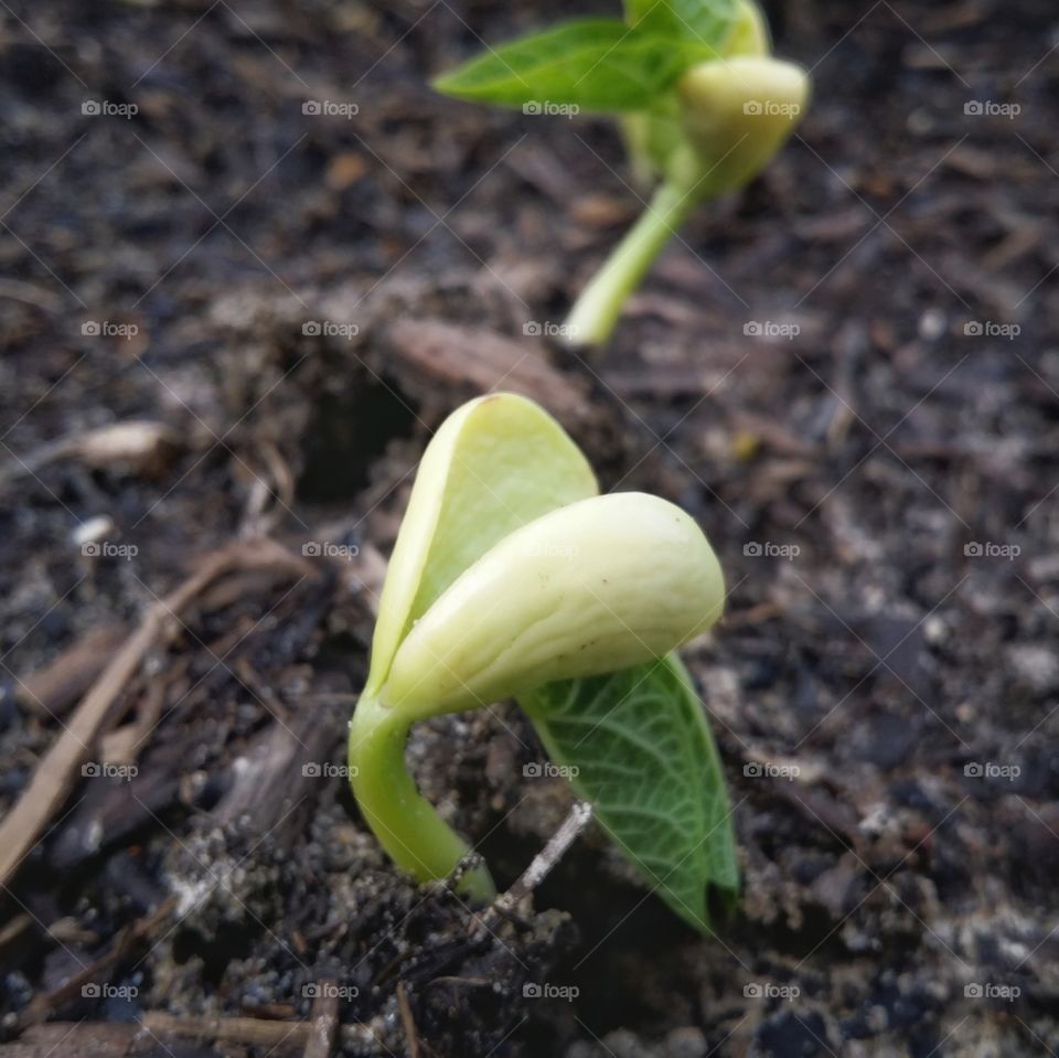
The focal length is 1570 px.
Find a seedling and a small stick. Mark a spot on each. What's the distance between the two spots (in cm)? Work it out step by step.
Seedling: pixel (547, 650), depth ≈ 8.0 cm
Small stick: pixel (546, 857), depth ≈ 8.3 cm
Difference in the image plane ≈ 1.1 cm
Depth difference = 8.3 - 8.0 = 0.3 cm
Distance = √(difference in the image plane² + depth difference²) = √(1.1² + 0.3²) = 1.1 cm
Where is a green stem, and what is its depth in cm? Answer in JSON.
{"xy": [404, 803], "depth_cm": 8.5}
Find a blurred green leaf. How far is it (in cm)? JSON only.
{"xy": [575, 67], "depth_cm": 11.2}
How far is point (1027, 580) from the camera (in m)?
0.124
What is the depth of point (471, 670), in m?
0.080
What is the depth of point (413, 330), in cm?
11.9
